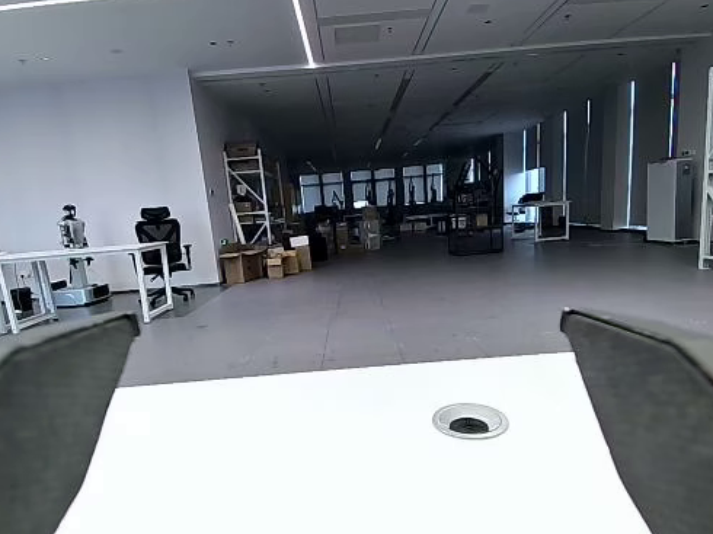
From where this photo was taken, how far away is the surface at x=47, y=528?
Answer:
7.4 cm
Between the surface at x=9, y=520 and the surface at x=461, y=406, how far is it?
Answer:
40.3 cm
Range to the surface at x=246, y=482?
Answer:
32.7 cm
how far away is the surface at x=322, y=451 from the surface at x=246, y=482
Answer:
6.6 cm
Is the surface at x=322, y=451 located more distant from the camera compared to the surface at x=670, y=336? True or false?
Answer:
true
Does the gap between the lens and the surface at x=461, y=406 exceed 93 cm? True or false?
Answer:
false
